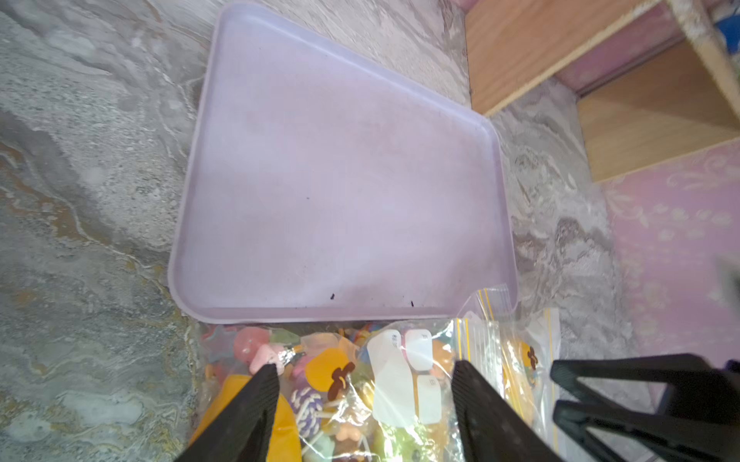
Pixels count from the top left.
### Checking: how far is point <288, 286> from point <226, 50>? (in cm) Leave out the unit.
20.1

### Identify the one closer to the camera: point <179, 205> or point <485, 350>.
point <179, 205>

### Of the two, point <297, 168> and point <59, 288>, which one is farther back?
point <297, 168>

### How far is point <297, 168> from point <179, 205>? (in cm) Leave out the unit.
9.5

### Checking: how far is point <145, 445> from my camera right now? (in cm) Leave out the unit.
15.8

